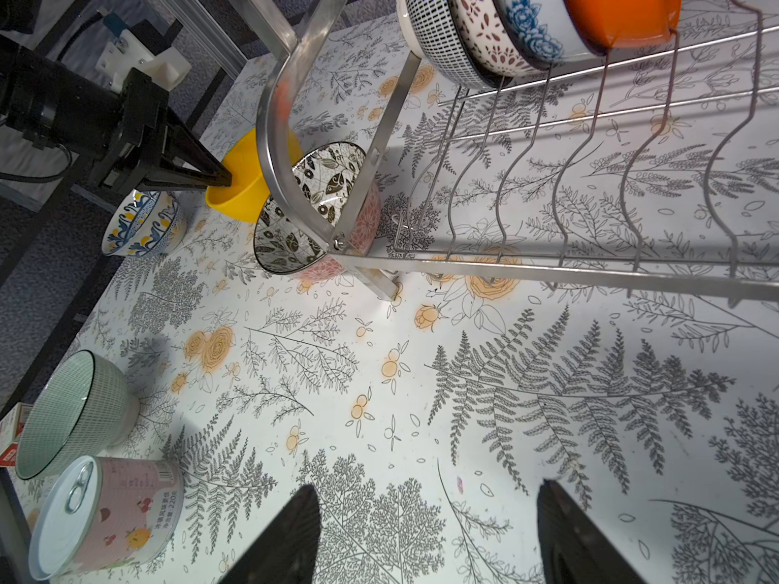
<question>Which image half, left or right, should the arm drop a lid in so it is on the other side from the part of the blue-patterned bowl at 547,39?</question>
<answer>left</answer>
<question>With col = int(2 * x / width), which index would the green bowl at 86,407 get, column 1 or column 0?</question>
<answer>column 0</answer>
